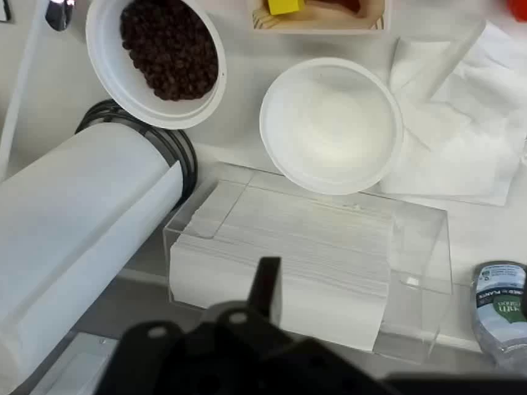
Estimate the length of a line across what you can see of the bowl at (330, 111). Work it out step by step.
Physical span ~ 15.7 cm
Opposite edges: (299, 63), (363, 190)
Span in the image = sqrt((363 - 299)**2 + (190 - 63)**2) = 142 px
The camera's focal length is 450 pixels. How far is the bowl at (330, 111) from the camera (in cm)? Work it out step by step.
Depth = focal length * physical span / span in the image = 450 * 15.7 / 142 = 49.8 cm
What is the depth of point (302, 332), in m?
0.511
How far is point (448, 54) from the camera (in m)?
0.444
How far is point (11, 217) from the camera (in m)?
0.391
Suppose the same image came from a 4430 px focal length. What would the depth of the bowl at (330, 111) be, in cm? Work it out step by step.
Depth = focal length * physical span / span in the image = 4430 * 15.7 / 142 = 489.8 cm
